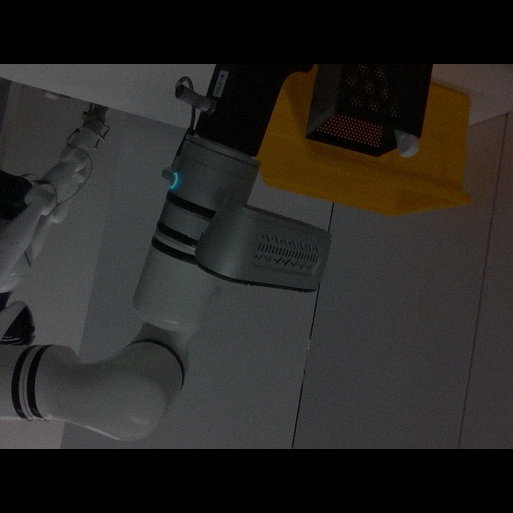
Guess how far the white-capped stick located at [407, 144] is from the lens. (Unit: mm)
375 mm
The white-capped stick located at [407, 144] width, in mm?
17 mm
